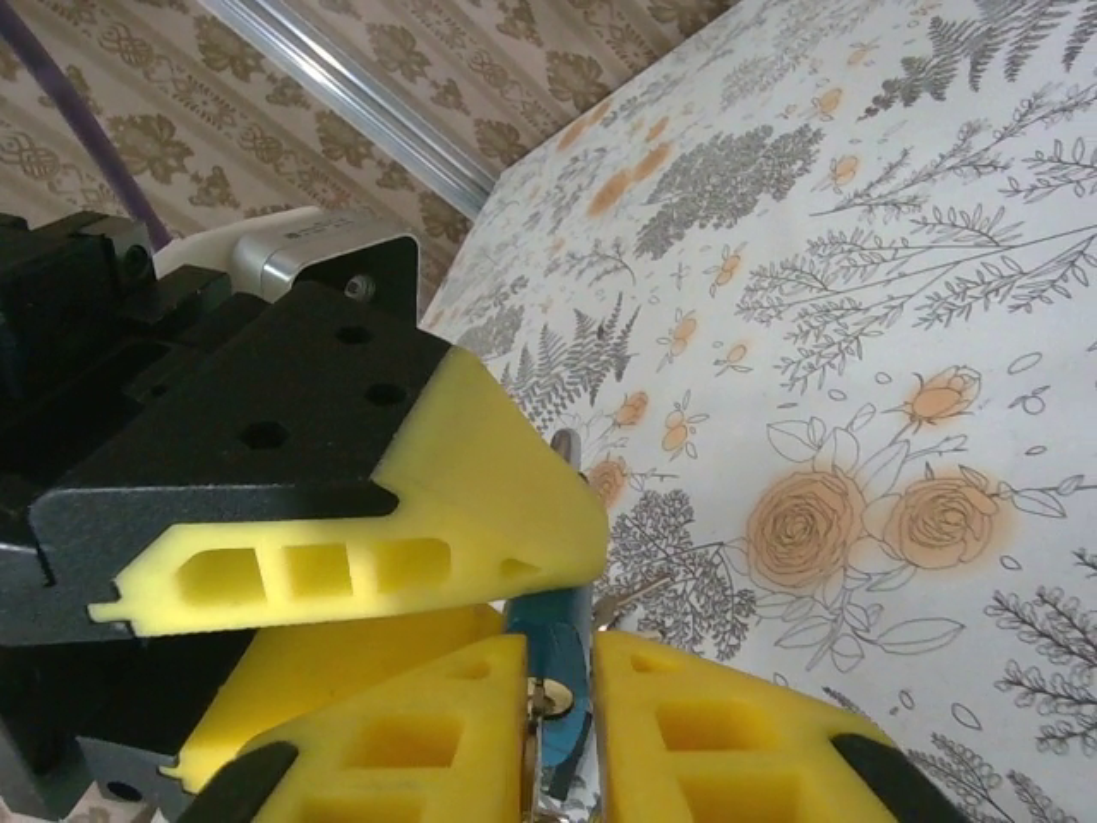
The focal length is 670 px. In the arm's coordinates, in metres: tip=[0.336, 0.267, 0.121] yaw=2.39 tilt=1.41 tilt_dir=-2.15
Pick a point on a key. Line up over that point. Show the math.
Key: pixel (611, 607)
Spot straight below the gripper: (561, 666)
Gap right in the picture ≈ -0.079 m, ignoring height (the point only appears right of the landing spot because of the viewpoint)
Gap up in the picture ≈ 0.097 m
Picture right, in the arm's axes = (cos(yaw), sin(yaw)) = (cos(2.39), sin(2.39)) = (-0.731, 0.683)
Picture up, in the arm's axes = (-sin(yaw), cos(yaw)) = (-0.683, -0.731)
Move = gap right × picture right + gap up × picture up = -0.079 × (-0.731, 0.683) + 0.097 × (-0.683, -0.731) = (-0.009, -0.125) m
Target = tip + move = (0.336, 0.267) + (-0.009, -0.125) = (0.327, 0.142) m
Length of the move = √((-0.009)² + (-0.125)²) = 0.125 m
Lined up already (within 0.02 m)? 0.125 ≥ 0.02, so no
